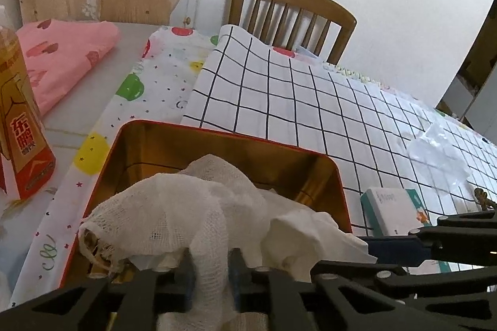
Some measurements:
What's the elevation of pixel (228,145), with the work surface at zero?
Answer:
5.2 centimeters
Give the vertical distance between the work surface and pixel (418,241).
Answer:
10.2 centimeters
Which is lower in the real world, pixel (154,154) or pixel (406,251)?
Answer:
Pixel (154,154)
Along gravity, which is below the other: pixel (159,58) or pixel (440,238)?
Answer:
Pixel (159,58)
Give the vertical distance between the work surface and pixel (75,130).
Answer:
0.0 centimeters
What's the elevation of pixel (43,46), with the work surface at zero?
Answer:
1.8 centimeters
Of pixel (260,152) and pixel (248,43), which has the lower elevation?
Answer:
Pixel (248,43)
